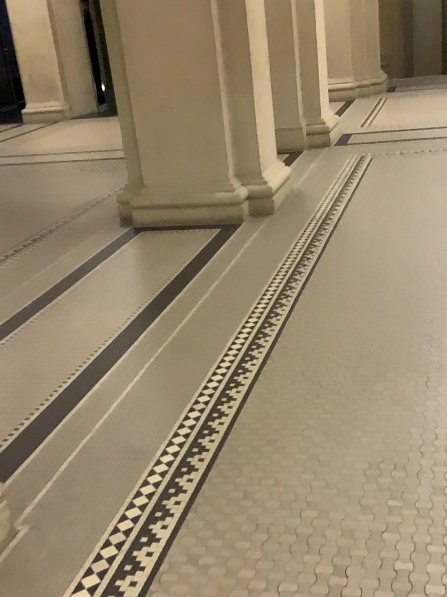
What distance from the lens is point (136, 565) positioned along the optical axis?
6.97 ft

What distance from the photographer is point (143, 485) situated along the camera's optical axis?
2.50 meters

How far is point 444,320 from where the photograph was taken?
3.47m

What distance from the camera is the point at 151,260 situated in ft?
16.1

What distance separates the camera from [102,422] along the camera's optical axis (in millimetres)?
2942

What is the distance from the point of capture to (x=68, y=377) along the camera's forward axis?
336cm

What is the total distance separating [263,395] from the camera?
3.00 m

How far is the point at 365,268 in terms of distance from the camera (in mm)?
4254

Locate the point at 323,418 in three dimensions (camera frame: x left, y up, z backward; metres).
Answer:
(-0.35, -0.42, -2.77)

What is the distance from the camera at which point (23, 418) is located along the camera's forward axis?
9.88 ft

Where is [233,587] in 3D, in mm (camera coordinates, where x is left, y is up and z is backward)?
(-26, -736, -1991)

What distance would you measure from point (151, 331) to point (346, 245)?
147 centimetres

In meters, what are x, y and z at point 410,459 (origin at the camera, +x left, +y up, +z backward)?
(-0.58, -0.50, -2.46)
